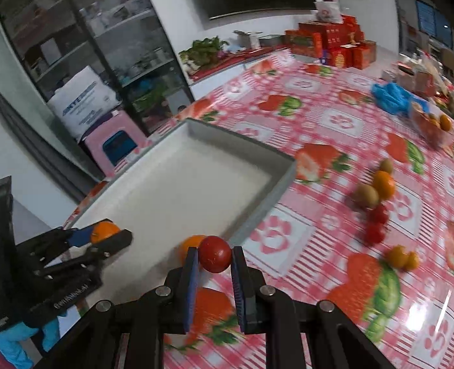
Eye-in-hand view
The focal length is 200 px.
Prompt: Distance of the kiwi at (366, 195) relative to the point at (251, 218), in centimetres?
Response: 13.4 cm

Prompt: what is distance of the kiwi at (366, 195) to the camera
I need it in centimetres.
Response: 18.1 cm

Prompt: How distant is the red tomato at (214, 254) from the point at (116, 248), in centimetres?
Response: 11.4 cm

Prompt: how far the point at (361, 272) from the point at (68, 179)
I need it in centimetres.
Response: 126.3 cm

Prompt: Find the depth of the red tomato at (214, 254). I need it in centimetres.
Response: 10.5 cm

